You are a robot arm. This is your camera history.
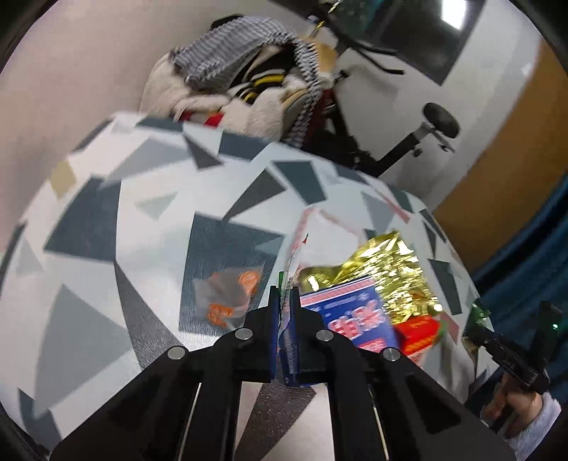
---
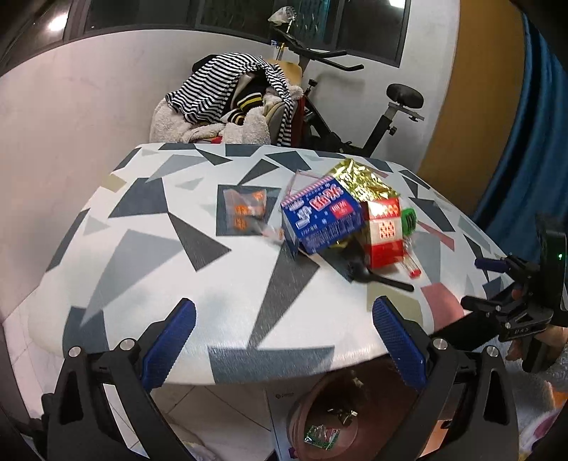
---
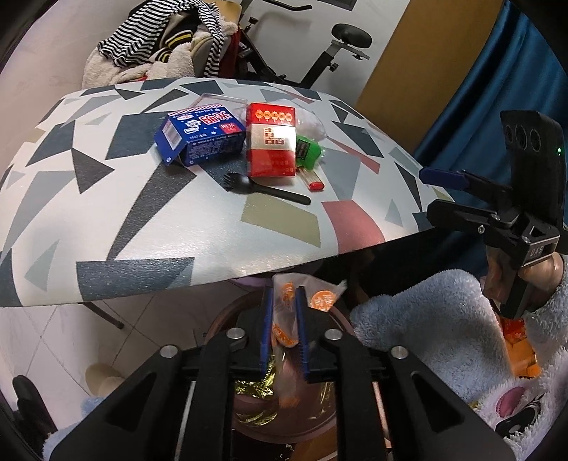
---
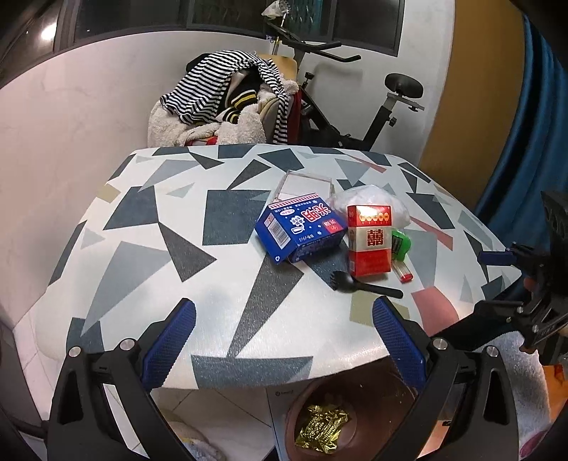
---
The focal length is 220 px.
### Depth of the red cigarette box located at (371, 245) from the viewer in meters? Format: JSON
{"result_m": 0.255}

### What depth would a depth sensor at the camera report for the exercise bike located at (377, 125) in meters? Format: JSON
{"result_m": 0.941}

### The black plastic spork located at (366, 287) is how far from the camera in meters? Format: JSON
{"result_m": 0.256}

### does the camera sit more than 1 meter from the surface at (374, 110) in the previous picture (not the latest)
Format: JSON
{"result": false}

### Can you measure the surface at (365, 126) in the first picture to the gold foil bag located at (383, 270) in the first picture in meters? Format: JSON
{"result_m": 1.199}

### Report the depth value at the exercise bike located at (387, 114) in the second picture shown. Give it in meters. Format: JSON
{"result_m": 0.899}

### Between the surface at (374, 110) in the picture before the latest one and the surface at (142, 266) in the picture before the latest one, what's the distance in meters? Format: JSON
{"result_m": 0.846}

